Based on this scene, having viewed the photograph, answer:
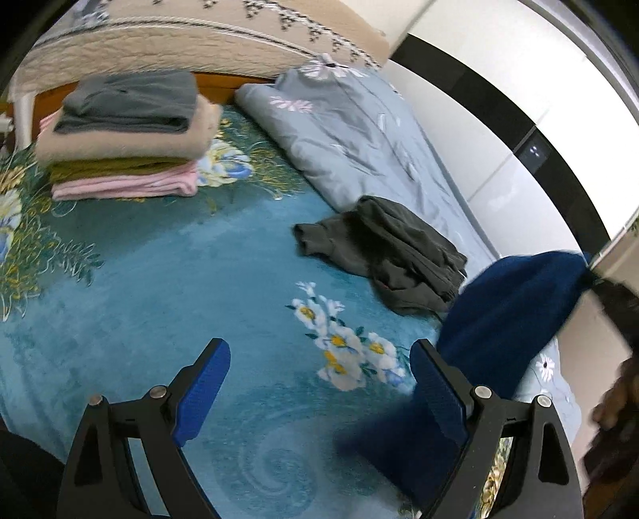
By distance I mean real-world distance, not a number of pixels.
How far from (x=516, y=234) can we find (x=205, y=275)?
4.967 ft

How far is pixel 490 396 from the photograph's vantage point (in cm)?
6.5

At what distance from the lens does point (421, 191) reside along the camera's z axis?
69.2 cm

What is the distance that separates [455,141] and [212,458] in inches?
61.00

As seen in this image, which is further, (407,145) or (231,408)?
(407,145)

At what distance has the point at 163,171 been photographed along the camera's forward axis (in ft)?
1.039

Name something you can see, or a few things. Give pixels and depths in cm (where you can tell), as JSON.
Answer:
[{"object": "rolled grey-blue floral quilt", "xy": [352, 119], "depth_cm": 63.4}, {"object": "teal floral bedspread", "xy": [159, 279], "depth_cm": 27.6}, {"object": "blue garment", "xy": [511, 319]}, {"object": "headboard", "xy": [199, 36]}, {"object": "crumpled dark grey garment", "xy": [395, 255], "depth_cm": 45.3}]

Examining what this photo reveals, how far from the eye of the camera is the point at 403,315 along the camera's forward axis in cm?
45.9

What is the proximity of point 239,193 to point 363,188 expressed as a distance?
30.1 centimetres

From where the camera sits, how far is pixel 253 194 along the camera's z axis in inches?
18.16

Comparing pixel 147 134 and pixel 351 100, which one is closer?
pixel 147 134

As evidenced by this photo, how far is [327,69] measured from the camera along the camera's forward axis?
58.6cm

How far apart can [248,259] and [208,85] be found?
64.4 cm

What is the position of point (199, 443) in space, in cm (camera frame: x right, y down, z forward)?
(-12.4, 17.6, 19.1)

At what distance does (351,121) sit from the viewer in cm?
63.7

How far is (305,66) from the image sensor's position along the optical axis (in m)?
0.581

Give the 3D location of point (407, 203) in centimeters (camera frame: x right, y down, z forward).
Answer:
(26.4, -21.3, 67.5)

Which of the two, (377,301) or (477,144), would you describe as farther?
(477,144)
